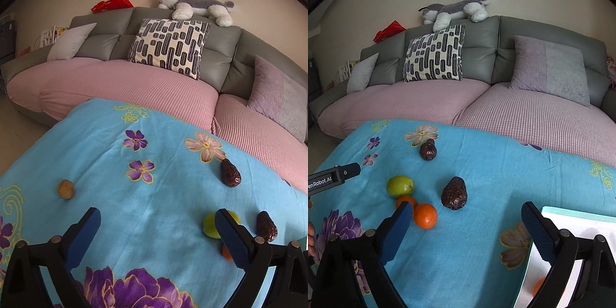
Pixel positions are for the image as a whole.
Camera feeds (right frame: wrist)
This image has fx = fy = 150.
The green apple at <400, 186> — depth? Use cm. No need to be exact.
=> Roughly 21 cm
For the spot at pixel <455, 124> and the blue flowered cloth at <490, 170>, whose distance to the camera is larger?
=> The spot at pixel <455, 124>
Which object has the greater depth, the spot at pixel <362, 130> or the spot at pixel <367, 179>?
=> The spot at pixel <362, 130>
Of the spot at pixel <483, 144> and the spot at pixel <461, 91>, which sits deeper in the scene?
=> The spot at pixel <461, 91>
